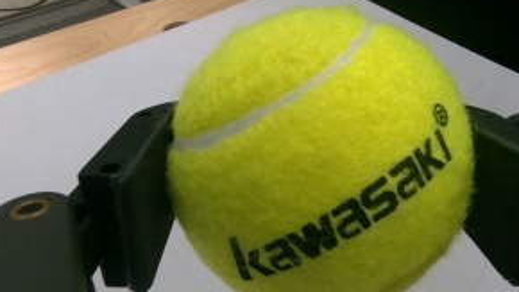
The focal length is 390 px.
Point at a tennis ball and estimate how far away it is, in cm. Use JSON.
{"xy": [321, 153], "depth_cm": 5.5}
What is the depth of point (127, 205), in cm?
7.1
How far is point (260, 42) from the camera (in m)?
0.064
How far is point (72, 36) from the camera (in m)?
0.446
